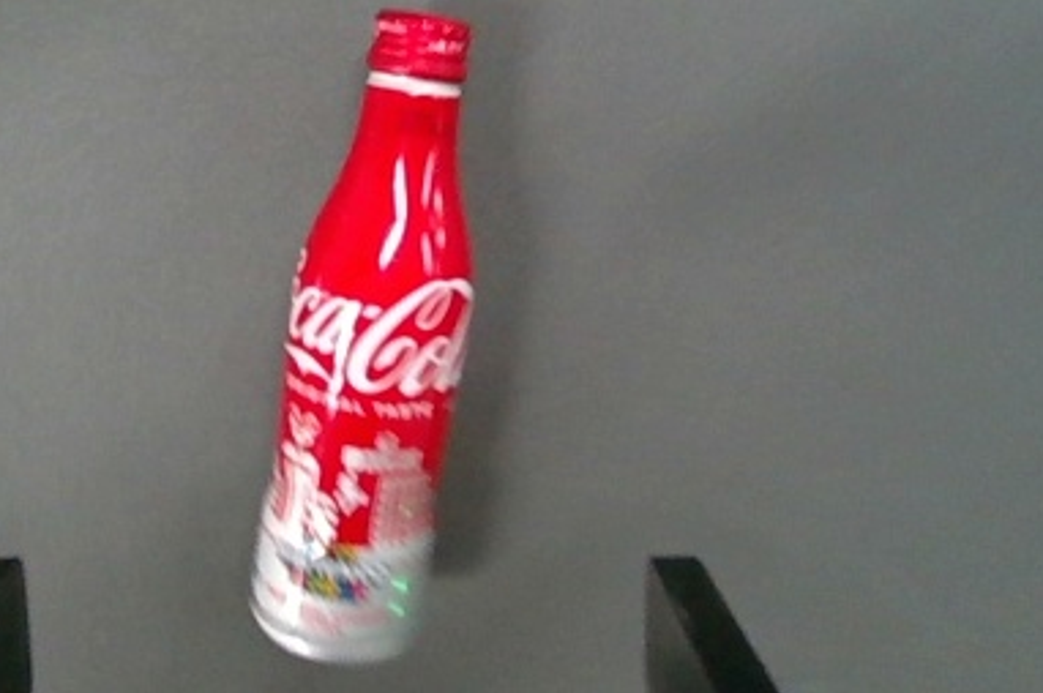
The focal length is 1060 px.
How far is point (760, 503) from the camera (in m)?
0.33
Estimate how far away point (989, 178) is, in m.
0.31
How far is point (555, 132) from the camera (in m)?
0.32
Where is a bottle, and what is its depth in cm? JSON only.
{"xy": [380, 356], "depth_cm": 27.3}
